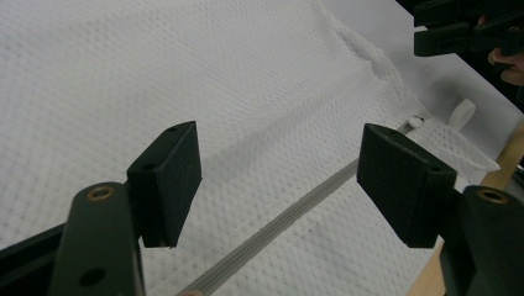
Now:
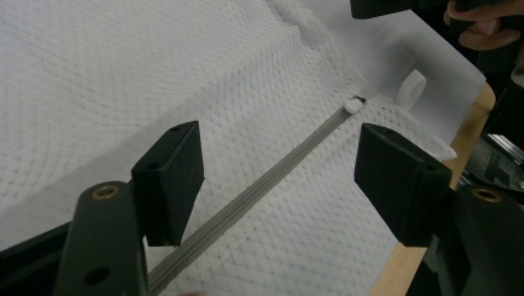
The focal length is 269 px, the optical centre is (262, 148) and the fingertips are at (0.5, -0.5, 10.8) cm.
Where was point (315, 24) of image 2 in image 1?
[385, 60]
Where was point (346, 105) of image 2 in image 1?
[410, 120]
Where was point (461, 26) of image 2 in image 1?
[503, 66]
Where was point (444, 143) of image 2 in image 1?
[488, 157]
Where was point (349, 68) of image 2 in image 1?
[409, 95]
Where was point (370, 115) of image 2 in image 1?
[427, 131]
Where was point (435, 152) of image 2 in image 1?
[481, 164]
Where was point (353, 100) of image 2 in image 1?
[415, 118]
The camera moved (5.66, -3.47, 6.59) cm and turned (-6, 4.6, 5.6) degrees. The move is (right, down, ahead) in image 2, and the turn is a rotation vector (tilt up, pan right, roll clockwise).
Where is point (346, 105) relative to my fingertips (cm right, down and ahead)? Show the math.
Same point in image 1: (410, 120)
Lens distortion: small
With the camera's turn undone = (410, 120) rotated by (6, -4.6, -5.6) degrees = (381, 80)
Shift in x = 381 - 346 = 35 px
Pixels from centre = 381 - 262 = 119 px
Depth = (focal length * move right - pixels from centre * move ahead) / shift = (269 * 5.66 - 119 * 6.59) / 35 = (1522.54 - 784.21) / 35 = 738.33 / 35 = 21.1 cm
Right of the camera = (x - centre x) * depth / focal length = (346 - 262) * 21.1 / 269 = 6.6 cm
Down from the camera = (y - centre y) * depth / focal length = (105 - 148) * 21.1 / 269 = -3.4 cm
From the fingertips = (right, down, depth) - fingertips = (6.6, -3.4, 21.1) - (0.5, -0.5, 10.8) = (6.1, -2.9, 10.3) cm
Would the fingertips close on that exact spot? no
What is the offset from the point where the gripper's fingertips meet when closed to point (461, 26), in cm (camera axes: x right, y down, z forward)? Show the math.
Same point in image 1: (503, 66)
Lens distortion: small
With the camera's turn undone = (503, 66) rotated by (6, -4.6, -5.6) degrees = (465, 19)
Shift in y = 19 - 26 = -7 px, too small to triangulate
Depth by eye: about 21.9 cm
Right of the camera: about 16.4 cm
Down from the camera: about -10.0 cm
From the fingertips = (right, down, depth) - fingertips = (16.4, -10.0, 21.9) - (0.5, -0.5, 10.8) = (15.9, -9.5, 11.1) cm
Would the fingertips close on that exact spot? no
